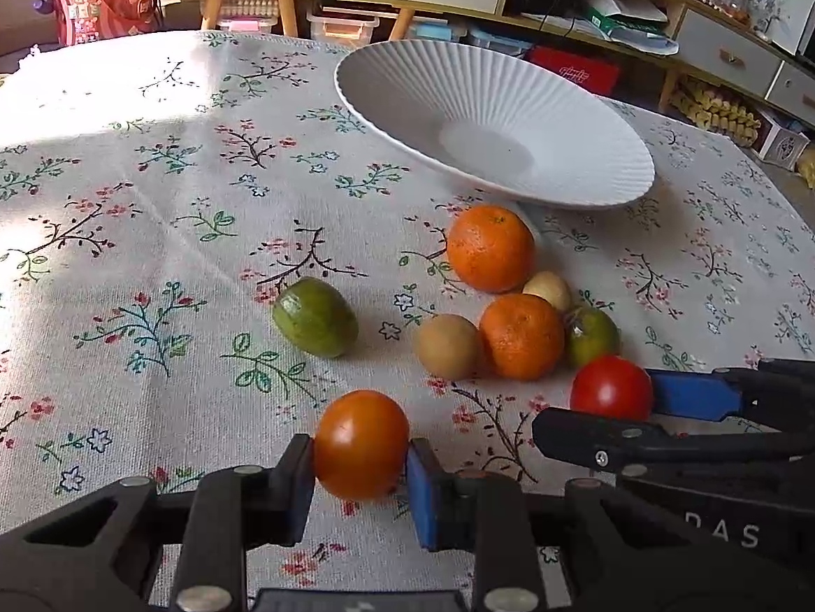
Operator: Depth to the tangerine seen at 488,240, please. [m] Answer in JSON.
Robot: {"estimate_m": 0.226}
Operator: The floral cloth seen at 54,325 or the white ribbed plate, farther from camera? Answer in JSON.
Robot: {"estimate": "white ribbed plate"}
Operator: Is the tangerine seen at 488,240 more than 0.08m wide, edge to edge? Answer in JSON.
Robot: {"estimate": false}
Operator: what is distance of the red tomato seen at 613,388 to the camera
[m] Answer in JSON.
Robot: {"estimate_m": 0.182}
